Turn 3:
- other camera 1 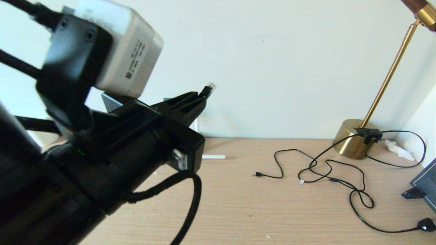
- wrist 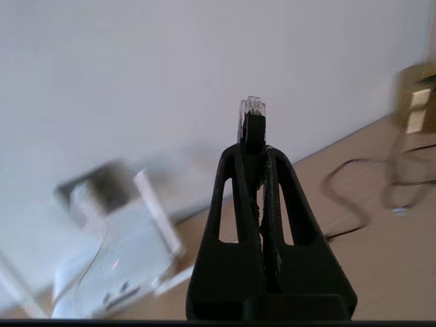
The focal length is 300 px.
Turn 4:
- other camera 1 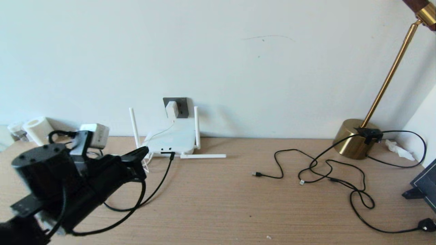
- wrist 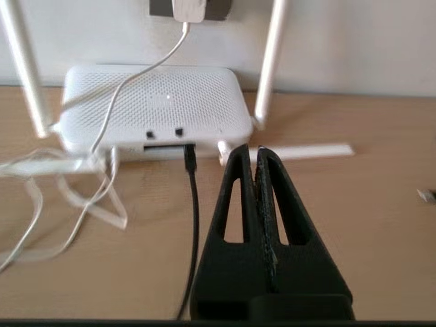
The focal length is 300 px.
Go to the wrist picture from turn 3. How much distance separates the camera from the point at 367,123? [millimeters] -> 685 millimetres
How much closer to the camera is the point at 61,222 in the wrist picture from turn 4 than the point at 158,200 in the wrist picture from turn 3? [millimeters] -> 266 millimetres
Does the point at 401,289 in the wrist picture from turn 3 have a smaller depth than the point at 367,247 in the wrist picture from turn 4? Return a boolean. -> False
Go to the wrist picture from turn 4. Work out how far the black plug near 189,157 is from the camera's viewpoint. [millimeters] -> 307 millimetres
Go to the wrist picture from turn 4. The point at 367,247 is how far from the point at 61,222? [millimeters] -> 307 millimetres
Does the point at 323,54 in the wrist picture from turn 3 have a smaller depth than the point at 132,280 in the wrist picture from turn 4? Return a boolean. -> False
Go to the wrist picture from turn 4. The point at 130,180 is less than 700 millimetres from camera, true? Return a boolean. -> True
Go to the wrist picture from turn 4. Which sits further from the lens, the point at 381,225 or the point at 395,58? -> The point at 395,58
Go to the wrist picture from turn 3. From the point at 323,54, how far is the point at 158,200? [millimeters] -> 412 millimetres
